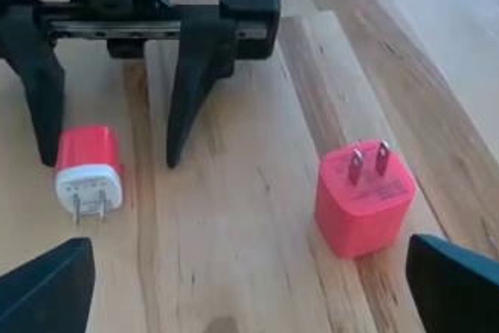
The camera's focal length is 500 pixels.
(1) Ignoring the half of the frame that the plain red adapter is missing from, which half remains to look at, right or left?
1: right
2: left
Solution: 1
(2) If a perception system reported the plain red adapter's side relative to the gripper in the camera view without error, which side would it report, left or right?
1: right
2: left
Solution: 1
